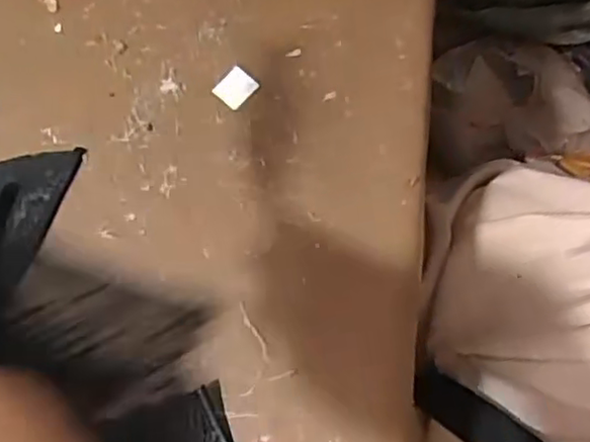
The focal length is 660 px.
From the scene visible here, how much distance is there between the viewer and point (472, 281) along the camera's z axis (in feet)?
1.626

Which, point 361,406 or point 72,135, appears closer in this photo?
point 361,406

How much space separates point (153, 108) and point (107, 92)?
0.033 metres

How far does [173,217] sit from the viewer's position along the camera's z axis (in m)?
0.386

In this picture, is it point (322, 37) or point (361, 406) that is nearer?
point (361, 406)

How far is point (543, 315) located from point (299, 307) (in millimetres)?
188

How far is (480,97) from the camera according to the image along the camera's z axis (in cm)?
103.0

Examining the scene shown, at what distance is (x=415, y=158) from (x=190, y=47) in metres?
0.161

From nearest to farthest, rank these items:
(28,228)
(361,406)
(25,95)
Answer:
1. (361,406)
2. (28,228)
3. (25,95)

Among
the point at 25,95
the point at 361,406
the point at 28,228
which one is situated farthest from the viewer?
the point at 25,95

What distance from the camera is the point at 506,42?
1004mm

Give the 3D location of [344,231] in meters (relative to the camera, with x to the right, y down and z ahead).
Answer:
(0.028, 0.006, 0.374)

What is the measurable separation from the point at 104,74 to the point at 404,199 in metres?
0.204

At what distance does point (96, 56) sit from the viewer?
1.395ft

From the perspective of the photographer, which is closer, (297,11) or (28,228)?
(28,228)

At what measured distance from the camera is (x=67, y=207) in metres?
0.387

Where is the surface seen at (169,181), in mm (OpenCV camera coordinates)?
(-74, -23, 393)

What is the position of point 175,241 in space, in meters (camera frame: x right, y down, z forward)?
(-0.068, 0.011, 0.380)

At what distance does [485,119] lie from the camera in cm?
104.2

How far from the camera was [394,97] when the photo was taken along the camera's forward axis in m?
0.397

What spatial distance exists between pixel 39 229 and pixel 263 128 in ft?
0.460

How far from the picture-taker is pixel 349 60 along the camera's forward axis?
409mm

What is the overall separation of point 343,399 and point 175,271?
11.5cm
